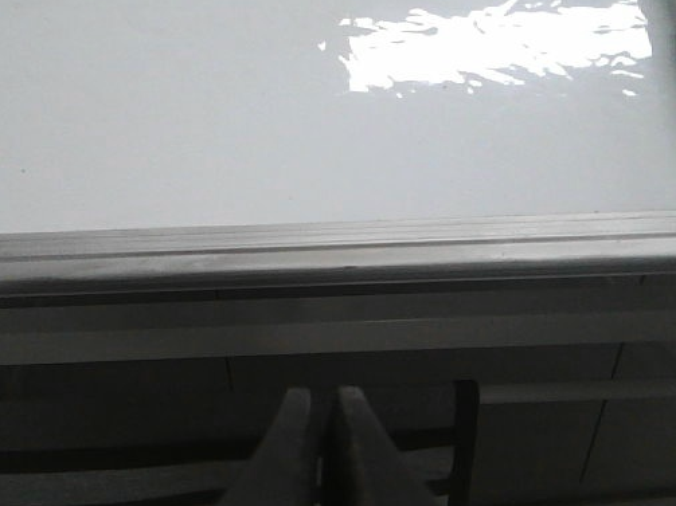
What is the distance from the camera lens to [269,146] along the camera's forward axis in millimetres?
248

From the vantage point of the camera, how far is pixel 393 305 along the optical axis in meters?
0.249

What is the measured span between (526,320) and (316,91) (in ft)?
0.393

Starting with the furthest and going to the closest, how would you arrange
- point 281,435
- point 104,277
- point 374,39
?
point 374,39, point 104,277, point 281,435

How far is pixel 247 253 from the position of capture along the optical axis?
238mm

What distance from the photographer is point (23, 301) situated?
0.777 feet

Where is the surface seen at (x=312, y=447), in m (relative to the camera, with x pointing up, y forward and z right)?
(-0.027, 0.092, -0.004)

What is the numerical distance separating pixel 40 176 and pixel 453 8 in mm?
168

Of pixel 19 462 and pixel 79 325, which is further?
pixel 19 462

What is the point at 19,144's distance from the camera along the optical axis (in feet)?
0.809

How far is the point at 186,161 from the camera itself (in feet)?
0.810

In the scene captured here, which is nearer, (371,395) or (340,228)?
(340,228)

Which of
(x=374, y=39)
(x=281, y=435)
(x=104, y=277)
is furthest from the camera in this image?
(x=374, y=39)

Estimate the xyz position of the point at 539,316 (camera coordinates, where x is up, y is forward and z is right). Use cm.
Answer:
(-2.4, 25.8, 7.8)

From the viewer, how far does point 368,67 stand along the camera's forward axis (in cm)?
25.3

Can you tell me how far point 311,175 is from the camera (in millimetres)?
247

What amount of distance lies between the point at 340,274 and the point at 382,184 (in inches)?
1.50

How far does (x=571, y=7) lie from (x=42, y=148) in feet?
0.679

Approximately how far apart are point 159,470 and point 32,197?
0.605 feet

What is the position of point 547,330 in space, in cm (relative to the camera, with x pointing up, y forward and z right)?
(-3.1, 26.8, 8.4)

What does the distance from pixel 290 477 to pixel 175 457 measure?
0.297 meters

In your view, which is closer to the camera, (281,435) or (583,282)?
(281,435)

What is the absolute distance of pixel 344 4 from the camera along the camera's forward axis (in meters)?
0.256
